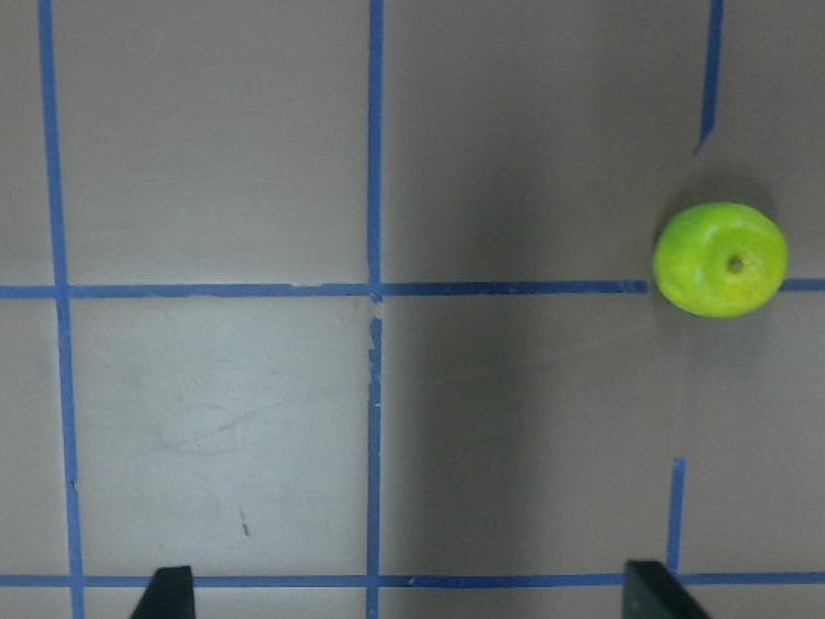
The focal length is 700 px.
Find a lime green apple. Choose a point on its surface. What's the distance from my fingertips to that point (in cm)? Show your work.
Where the fingertips would meet: pixel (404, 578), depth ≈ 16.0 cm
Lime green apple: pixel (721, 254), depth ≈ 46.4 cm
Forward = object depth - fingertip depth = 46.4 - 16.0 = 30.4 cm
Right of the fingertips ≈ 23.3 cm
Down from the fingertips ≈ -10.5 cm
Total distance = √(forward² + right² + down²) = √(30.4² + 23.3² + (-10.5)²) = 39.7 cm
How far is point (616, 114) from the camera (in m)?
0.51
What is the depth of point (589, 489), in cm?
55.3
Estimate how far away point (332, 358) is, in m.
0.54
